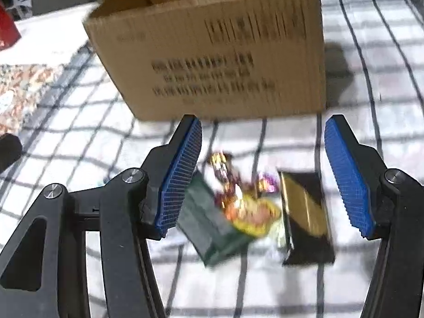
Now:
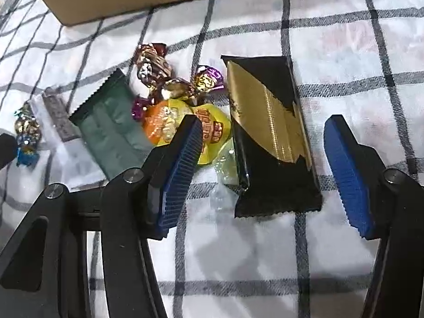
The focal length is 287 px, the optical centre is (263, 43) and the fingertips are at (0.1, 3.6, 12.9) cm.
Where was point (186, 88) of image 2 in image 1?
[252, 189]
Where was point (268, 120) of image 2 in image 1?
[305, 209]
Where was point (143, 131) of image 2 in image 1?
[223, 215]
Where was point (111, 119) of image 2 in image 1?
[194, 203]
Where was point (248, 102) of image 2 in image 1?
[294, 200]
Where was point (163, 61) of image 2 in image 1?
[230, 165]
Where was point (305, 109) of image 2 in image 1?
[328, 204]
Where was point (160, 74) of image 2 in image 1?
[232, 177]
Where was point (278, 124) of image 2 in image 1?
[311, 212]
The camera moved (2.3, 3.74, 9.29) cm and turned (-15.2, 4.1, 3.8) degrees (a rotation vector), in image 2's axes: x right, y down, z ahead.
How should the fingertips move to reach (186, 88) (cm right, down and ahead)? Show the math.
Same point in image 1: (252, 189)
Lens distortion: large, but it has little effect on this depth
Corrected for the turn = (252, 189) rotated by (15.2, -4.1, -3.8) degrees = (240, 104)
Disparity in x = 240 - 186 = 54 px
Pixels from centre = 240 - 263 = -23 px
Depth = (focal length · move right - pixels from centre · move ahead) / disparity = (287 · 2.3 - (-23) · 9.29) / 54 = (660.1 - (-213.67)) / 54 = 873.77 / 54 = 16.2 cm
Right of the camera ≈ -4.5 cm
Down from the camera ≈ 2.6 cm
From the fingertips = (right, down, depth) - fingertips = (-4.5, 2.6, 16.2) - (0.1, 3.6, 12.9) = (-4.6, -1.0, 3.3) cm
Between the fingers? no
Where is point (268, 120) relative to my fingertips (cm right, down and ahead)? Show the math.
Same point in image 1: (305, 209)
Lens distortion: too large to triangulate
Depth ≈ 13.6 cm
Right of the camera = (x - centre x) · depth / focal length = (268 - 263) · 13.6 / 287 = 0.2 cm
Down from the camera = (y - centre y) · depth / focal length = (120 - 43) · 13.6 / 287 = 3.6 cm
From the fingertips = (right, down, depth) - fingertips = (0.2, 3.6, 13.6) - (0.1, 3.6, 12.9) = (0.1, 0.0, 0.7) cm
Between the fingers? maybe
